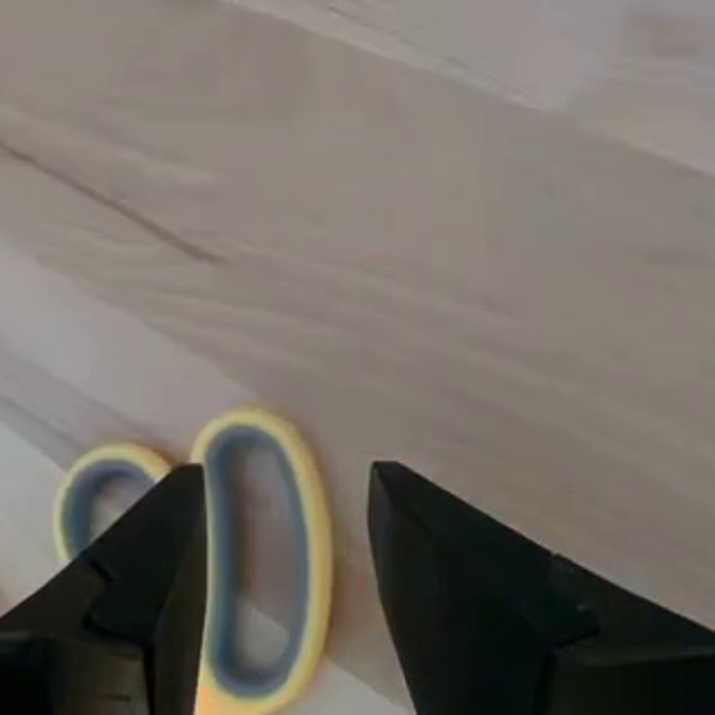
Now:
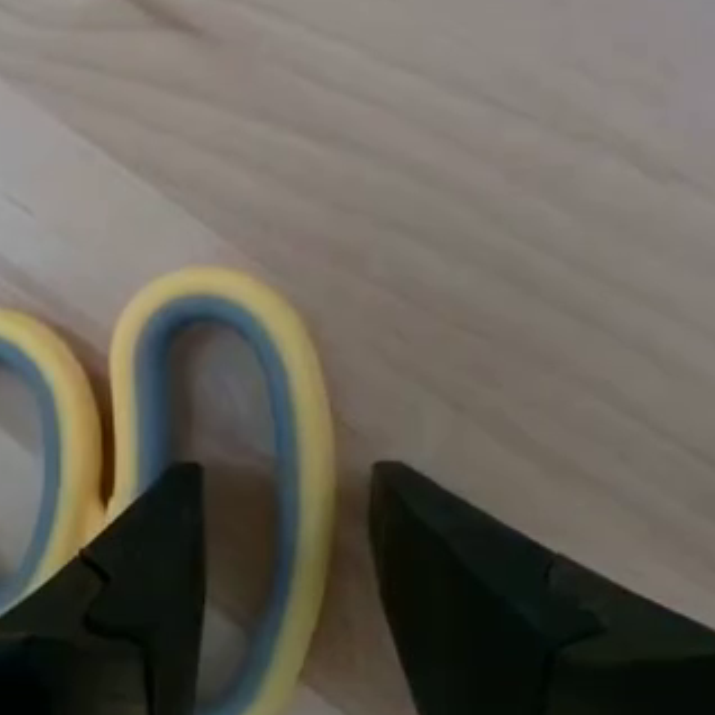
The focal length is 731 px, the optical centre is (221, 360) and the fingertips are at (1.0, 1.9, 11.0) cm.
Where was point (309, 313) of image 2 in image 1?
[307, 430]
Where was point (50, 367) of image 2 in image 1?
[155, 476]
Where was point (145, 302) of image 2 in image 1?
[208, 431]
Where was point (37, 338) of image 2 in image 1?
[147, 458]
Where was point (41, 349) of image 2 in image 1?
[150, 465]
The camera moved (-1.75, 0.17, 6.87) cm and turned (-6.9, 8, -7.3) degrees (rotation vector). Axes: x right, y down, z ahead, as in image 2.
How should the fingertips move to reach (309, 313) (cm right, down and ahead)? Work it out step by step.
In image 1: (307, 430)
Lens distortion: small
Without the rotation = (307, 430) rotated by (6.9, -8, 7.3) degrees = (201, 345)
Parallax in x = 201 - 309 = -108 px
Pixels from centre = 201 - 221 = -20 px
Depth = (focal length * move right - pixels from centre * move ahead) / parallax = (731 * (-1.75) - (-20) * 6.87) / (-108) = (-1279.25 - (-137.4)) / (-108) = -1141.85 / (-108) = 10.6 cm
Right of the camera = (x - centre x) * depth / focal length = (309 - 221) * 10.6 / 731 = 1.3 cm
Down from the camera = (y - centre y) * depth / focal length = (313 - 360) * 10.6 / 731 = -0.7 cm
From the fingertips = (right, down, depth) - fingertips = (1.3, -0.7, 10.6) - (1.0, 1.9, 11.0) = (0.3, -2.6, -0.4) cm
Between the fingers? no
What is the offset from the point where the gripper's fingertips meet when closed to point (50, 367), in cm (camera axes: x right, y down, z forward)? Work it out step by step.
In image 1: (155, 476)
Lens distortion: small
Without the rotation = (155, 476) rotated by (6.9, -8, 7.3) degrees = (43, 373)
Parallax in x = 43 - 50 = -7 px, too small to triangulate
Depth by eye ≈ 10.4 cm
Right of the camera = (x - centre x) * depth / focal length = (50 - 221) * 10.4 / 731 = -2.4 cm
Down from the camera = (y - centre y) * depth / focal length = (367 - 360) * 10.4 / 731 = 0.1 cm
From the fingertips = (right, down, depth) - fingertips = (-2.4, 0.1, 10.4) - (1.0, 1.9, 11.0) = (-3.4, -1.8, -0.6) cm
Between the fingers? no
